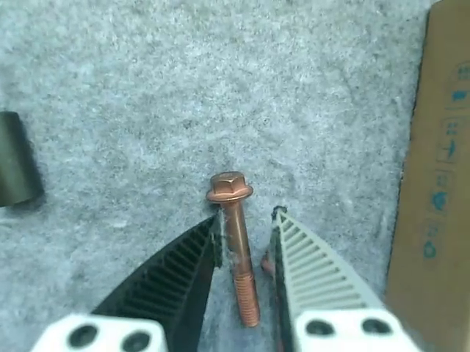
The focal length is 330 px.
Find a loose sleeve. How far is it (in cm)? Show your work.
Pixel: (15, 158)
Opposite edges: (22, 122), (22, 202)
Apparent size = 202 − 122 = 80 px
Physical size ≈ 3.1 cm
Depth = focal length × physical size ÷ apparent size = 330 × 3.1 ÷ 80 = 12.8 cm
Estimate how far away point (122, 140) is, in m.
0.14
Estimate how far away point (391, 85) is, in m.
0.16
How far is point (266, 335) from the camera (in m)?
0.16
